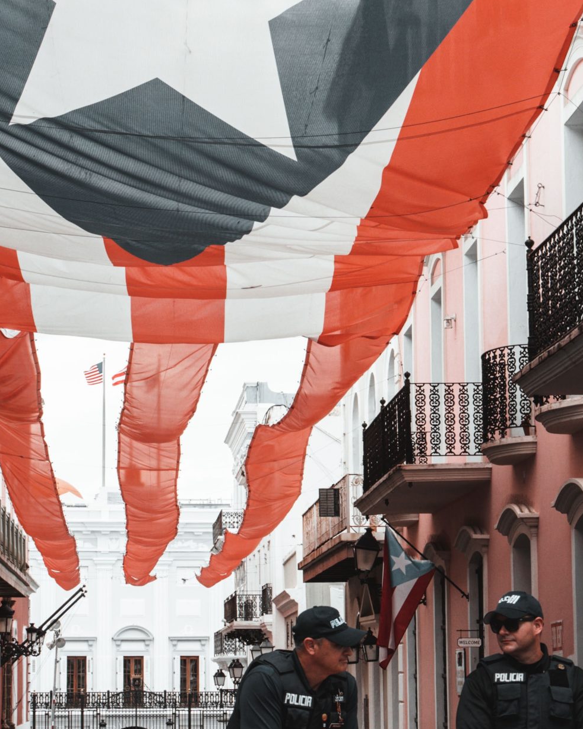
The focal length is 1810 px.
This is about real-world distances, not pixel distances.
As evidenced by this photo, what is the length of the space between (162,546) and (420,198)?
54.5ft

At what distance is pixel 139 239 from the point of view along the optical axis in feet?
32.0

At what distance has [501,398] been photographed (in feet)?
71.2

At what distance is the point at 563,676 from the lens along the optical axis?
8153mm

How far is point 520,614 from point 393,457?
1785 cm

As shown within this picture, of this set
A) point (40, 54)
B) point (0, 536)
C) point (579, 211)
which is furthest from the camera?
point (0, 536)

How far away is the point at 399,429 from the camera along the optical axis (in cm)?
2616

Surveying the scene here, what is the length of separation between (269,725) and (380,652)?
2385cm

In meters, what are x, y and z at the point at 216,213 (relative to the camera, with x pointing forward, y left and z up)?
(9.38, 0.39, 0.78)

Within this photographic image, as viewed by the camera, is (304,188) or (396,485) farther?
(396,485)

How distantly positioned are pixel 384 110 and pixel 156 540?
50.3 feet

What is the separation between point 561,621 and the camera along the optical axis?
19.8 meters

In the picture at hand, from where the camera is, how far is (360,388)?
38649mm

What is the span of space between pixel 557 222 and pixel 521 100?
456 inches

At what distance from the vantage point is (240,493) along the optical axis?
76.9 m

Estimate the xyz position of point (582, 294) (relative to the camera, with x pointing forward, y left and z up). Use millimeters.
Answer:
(15452, -2456, 593)

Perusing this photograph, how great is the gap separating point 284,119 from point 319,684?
110 inches

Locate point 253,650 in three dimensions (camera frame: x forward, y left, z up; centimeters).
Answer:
(7147, 151, -1124)

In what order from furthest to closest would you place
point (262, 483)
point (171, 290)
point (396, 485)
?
1. point (396, 485)
2. point (262, 483)
3. point (171, 290)

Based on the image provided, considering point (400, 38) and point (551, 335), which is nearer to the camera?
point (400, 38)

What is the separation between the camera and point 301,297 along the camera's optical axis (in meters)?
11.3

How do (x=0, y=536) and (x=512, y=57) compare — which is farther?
(x=0, y=536)

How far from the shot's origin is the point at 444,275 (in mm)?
27056
